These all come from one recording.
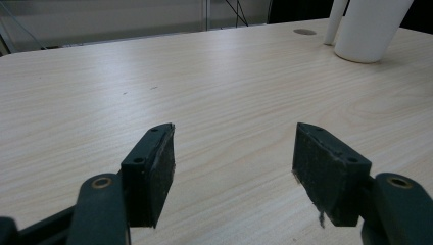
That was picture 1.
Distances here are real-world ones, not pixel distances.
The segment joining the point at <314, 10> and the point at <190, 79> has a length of 45.0 inches.
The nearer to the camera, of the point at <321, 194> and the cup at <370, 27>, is the point at <321, 194>.
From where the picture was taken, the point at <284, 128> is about 7.9 inches away.
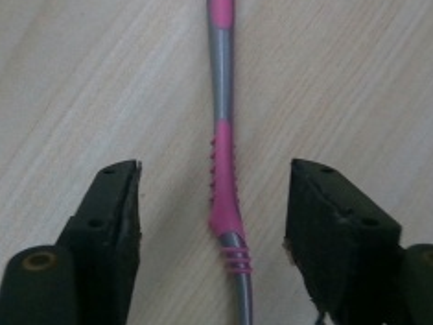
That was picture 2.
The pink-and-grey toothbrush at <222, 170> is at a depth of 5.4 inches.
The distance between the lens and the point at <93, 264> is 2.7 inches.
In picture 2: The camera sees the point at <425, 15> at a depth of 5.8 inches.
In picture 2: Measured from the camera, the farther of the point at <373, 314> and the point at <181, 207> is the point at <181, 207>.
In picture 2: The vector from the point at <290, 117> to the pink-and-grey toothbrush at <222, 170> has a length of 1.2 inches.
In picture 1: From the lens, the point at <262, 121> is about 8.2 inches away.
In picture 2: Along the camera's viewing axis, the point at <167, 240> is 5.4 inches out.
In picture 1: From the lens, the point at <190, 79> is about 10.9 inches away.
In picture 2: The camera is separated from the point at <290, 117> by 5.6 inches.
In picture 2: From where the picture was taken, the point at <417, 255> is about 2.8 inches away.
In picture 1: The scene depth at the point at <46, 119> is 7.9 inches.
